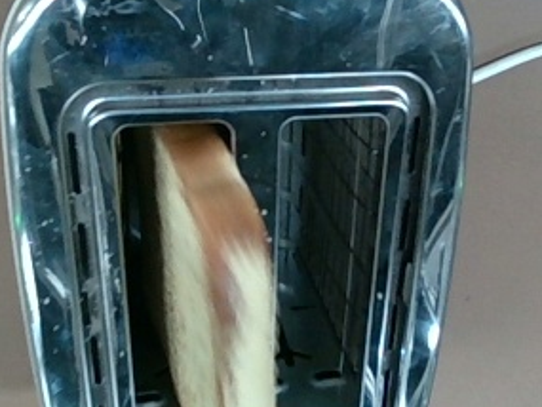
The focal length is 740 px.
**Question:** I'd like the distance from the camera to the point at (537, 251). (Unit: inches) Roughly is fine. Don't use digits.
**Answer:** Twenty inches

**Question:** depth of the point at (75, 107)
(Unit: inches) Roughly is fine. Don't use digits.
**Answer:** Nine inches

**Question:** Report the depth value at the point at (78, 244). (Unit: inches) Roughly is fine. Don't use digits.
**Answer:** Ten inches

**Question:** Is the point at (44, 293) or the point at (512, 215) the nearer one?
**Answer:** The point at (44, 293)

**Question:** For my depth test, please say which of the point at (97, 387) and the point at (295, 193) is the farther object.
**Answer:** The point at (295, 193)

